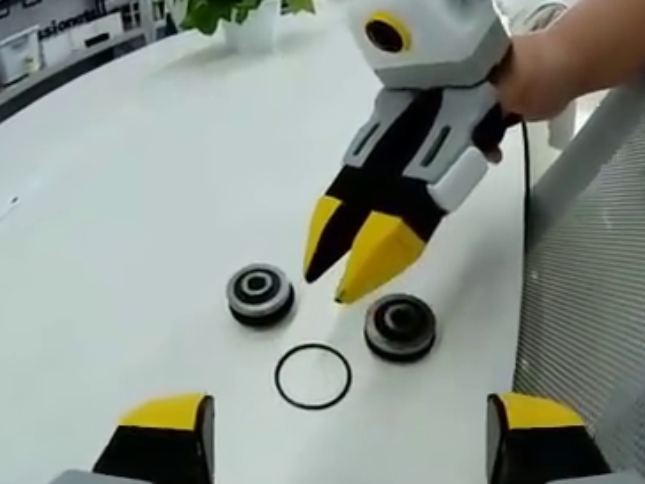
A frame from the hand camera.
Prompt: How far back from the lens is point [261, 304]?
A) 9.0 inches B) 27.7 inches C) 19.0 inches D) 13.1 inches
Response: A

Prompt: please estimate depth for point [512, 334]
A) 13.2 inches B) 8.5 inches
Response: B

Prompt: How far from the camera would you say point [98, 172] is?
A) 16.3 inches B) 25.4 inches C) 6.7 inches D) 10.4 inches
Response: A

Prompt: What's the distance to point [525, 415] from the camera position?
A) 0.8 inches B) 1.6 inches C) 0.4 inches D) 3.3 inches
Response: D

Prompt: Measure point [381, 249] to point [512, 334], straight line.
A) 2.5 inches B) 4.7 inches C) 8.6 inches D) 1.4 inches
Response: B

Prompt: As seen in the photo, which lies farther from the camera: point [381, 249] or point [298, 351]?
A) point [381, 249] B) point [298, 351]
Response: B

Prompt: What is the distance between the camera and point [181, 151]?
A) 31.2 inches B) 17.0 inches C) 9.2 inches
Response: B

